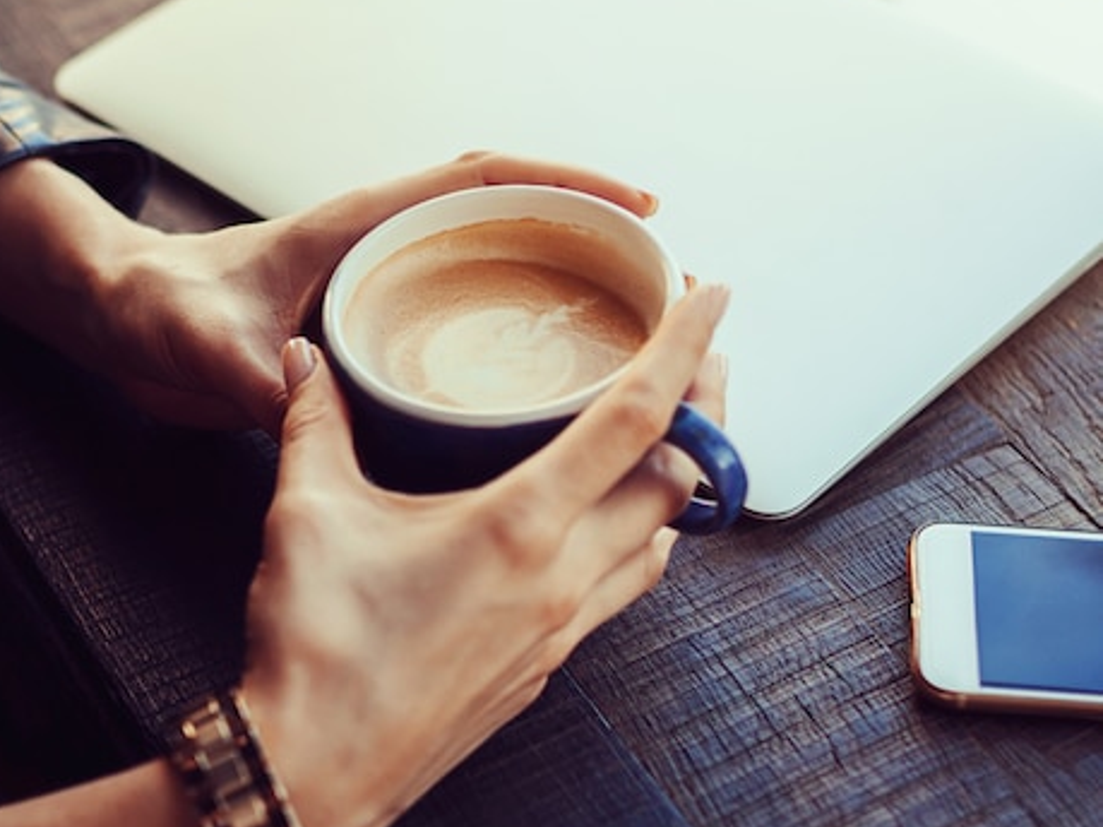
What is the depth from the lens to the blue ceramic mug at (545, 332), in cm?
62.5
